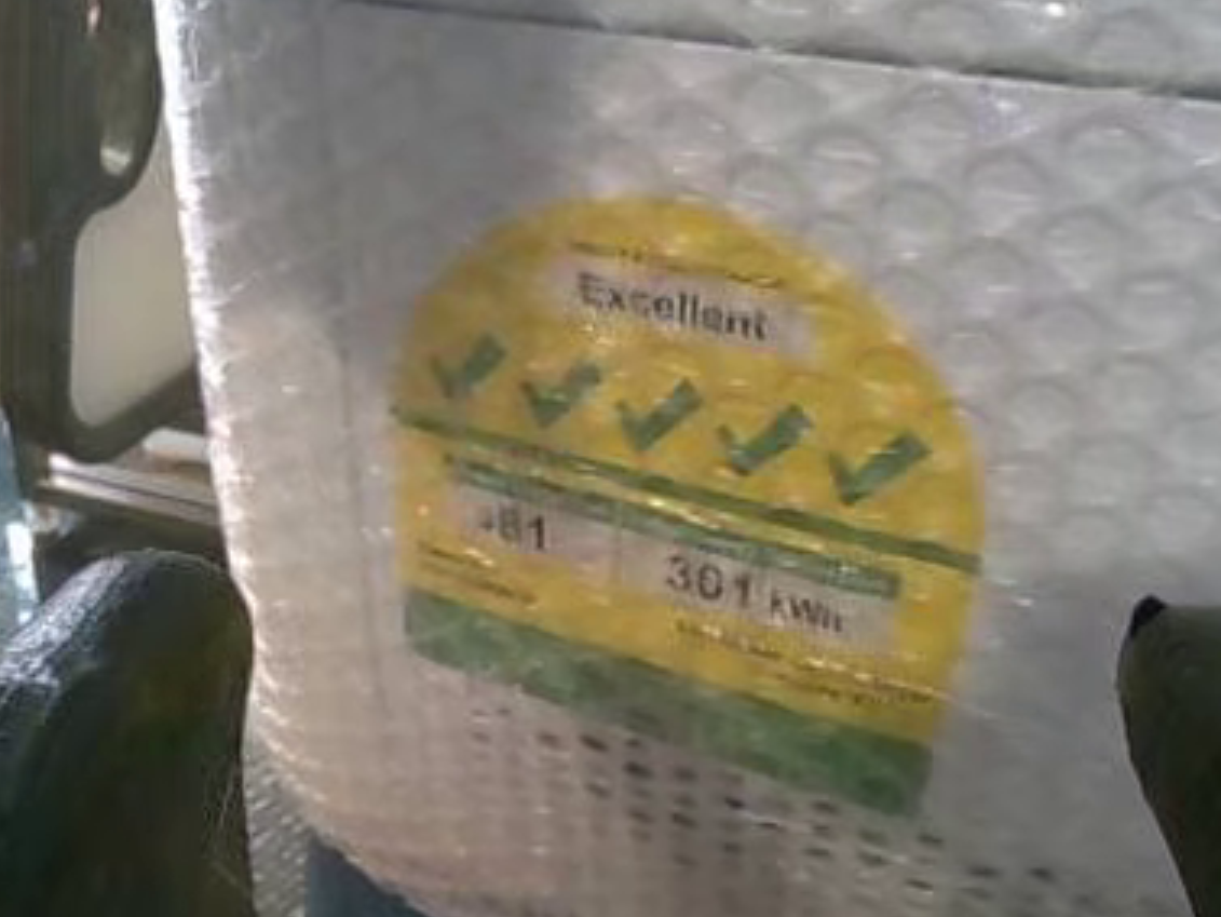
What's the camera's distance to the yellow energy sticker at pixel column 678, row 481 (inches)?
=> About 6.7 in.
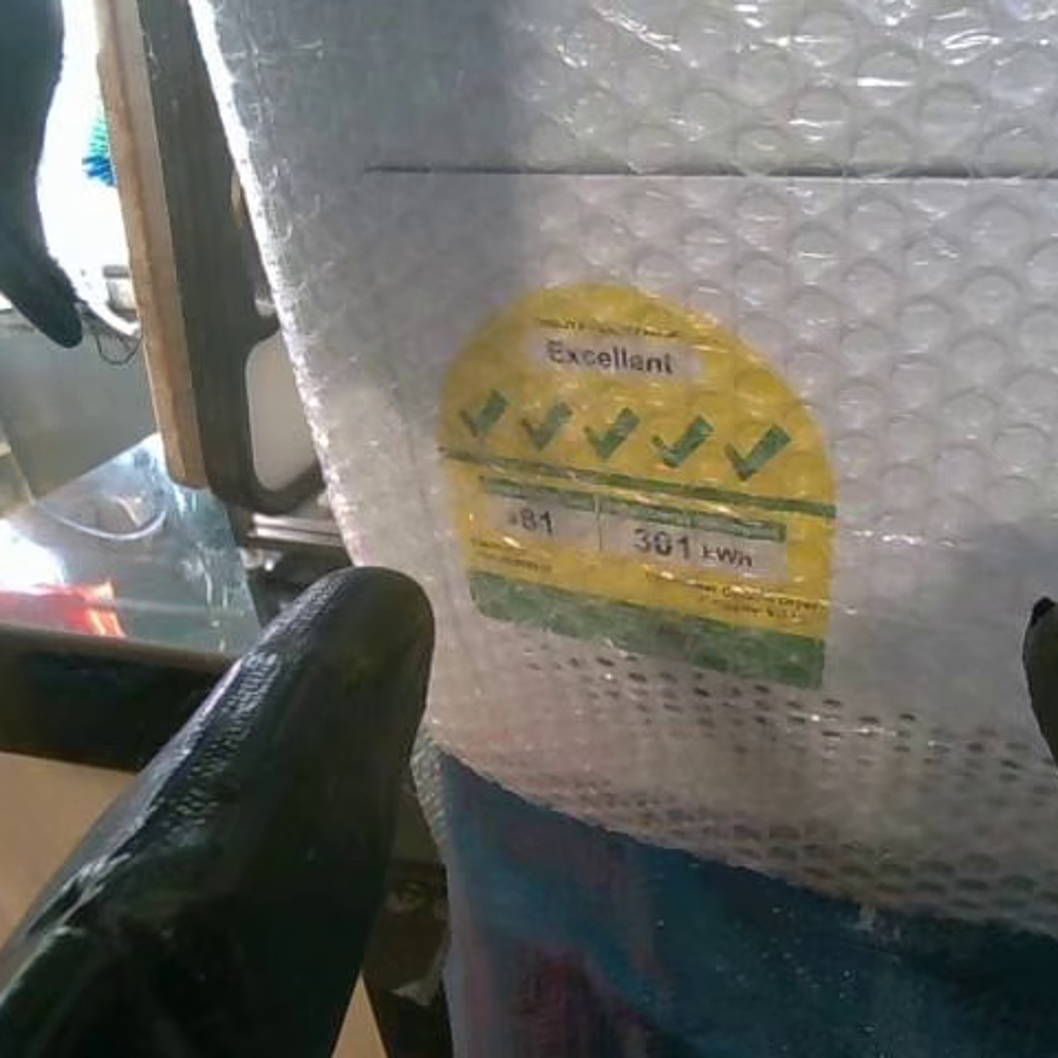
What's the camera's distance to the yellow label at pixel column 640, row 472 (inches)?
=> About 6.8 in.
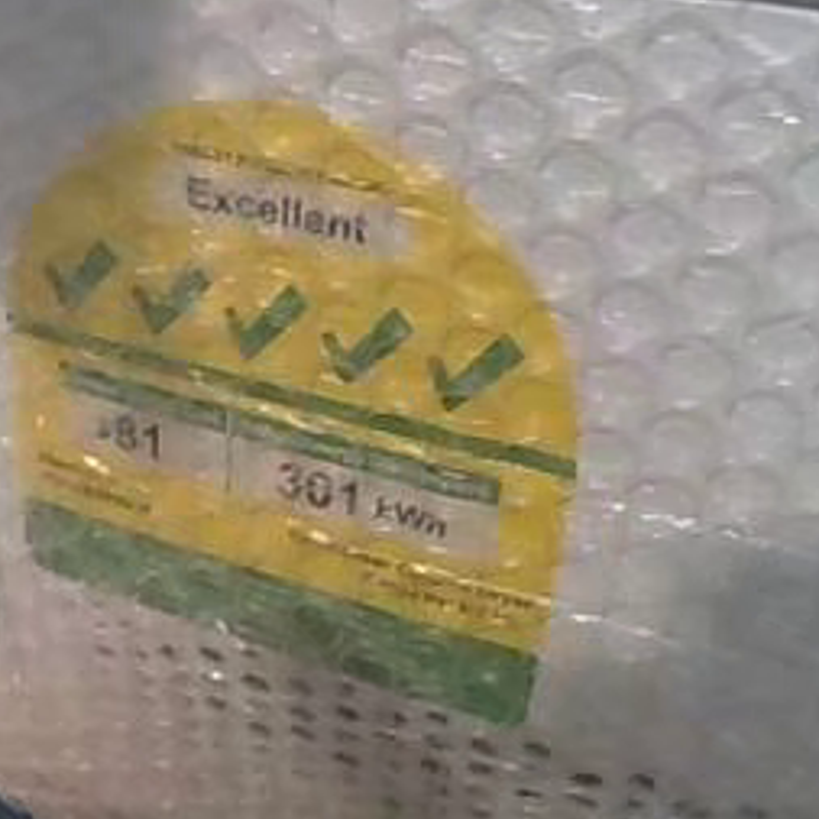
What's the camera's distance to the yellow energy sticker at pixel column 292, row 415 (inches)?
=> About 7.0 in.
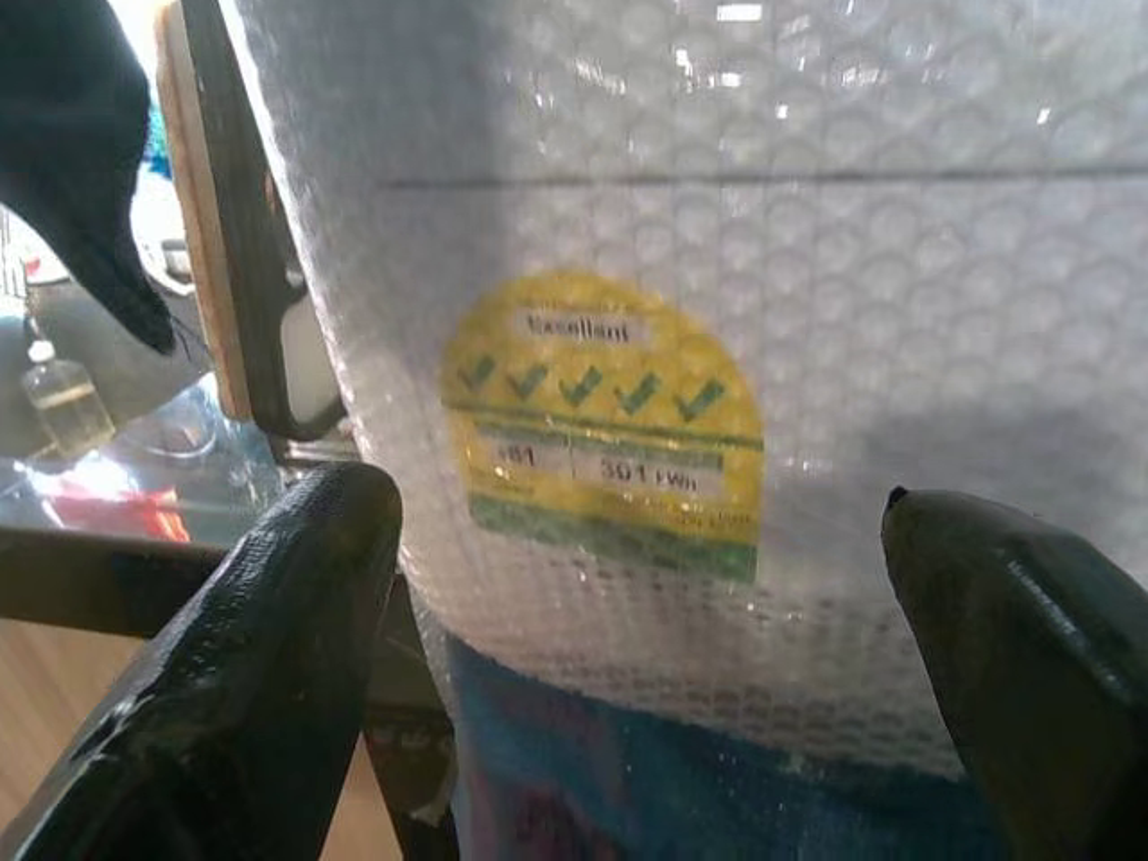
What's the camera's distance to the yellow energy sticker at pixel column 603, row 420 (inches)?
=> About 6.5 in.
